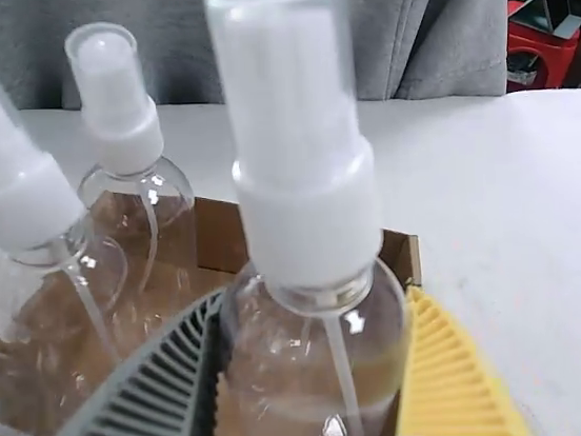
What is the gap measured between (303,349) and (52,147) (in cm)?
35.5

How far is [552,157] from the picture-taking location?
42.5cm

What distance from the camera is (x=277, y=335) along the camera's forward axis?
0.323ft

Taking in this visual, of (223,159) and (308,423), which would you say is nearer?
(308,423)

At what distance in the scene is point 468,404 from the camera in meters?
0.09

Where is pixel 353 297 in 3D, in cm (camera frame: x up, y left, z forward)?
(-1.6, -1.3, 9.5)

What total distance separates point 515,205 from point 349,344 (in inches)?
12.24

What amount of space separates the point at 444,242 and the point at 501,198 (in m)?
0.08

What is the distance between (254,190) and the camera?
0.08 m

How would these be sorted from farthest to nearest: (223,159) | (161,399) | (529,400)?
(223,159) > (529,400) > (161,399)

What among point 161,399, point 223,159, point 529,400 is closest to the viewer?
point 161,399

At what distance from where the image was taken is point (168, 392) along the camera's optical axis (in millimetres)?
89

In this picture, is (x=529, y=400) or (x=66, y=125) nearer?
(x=529, y=400)

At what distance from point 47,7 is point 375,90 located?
265 millimetres

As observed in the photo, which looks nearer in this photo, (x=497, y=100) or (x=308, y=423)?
(x=308, y=423)

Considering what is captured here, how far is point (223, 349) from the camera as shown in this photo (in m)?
0.11

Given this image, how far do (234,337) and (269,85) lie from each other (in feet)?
0.20

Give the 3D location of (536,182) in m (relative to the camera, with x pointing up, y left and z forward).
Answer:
(0.029, -0.200, 0.390)

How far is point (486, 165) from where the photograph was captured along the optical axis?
40.4cm

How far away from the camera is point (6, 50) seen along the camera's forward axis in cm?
35.6

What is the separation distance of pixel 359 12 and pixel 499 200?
17.9 centimetres

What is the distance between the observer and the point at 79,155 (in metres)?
0.38

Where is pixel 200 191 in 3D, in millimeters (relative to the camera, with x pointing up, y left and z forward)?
(20, 67, 355)
